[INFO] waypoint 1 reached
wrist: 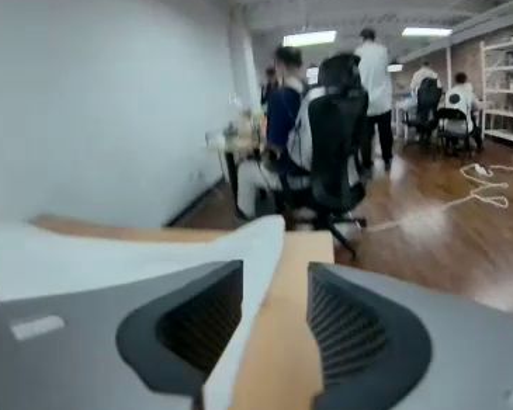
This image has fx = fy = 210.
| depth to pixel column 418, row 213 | 1.6 metres. |
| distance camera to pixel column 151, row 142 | 1.8 metres. |
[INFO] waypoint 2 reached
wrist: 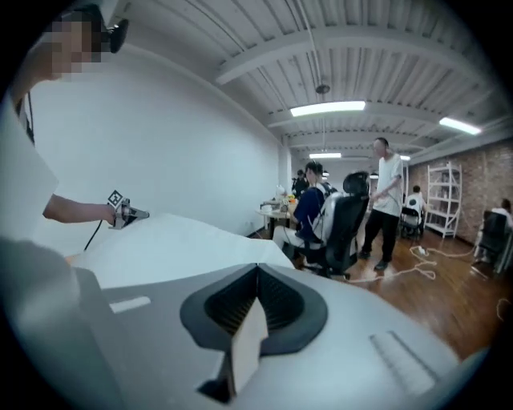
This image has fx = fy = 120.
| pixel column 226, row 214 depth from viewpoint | 2.0 metres. |
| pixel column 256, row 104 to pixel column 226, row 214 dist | 2.4 metres. |
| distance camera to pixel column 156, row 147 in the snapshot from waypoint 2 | 1.0 metres. |
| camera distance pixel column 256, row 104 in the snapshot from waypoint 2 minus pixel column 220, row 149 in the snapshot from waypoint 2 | 0.4 metres. |
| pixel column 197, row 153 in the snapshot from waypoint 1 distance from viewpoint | 2.6 metres. |
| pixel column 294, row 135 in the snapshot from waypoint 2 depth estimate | 3.9 metres. |
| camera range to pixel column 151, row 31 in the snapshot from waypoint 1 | 1.5 metres. |
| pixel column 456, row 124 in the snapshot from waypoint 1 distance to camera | 2.1 metres. |
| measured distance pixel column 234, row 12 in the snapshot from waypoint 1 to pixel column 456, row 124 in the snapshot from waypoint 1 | 4.1 metres. |
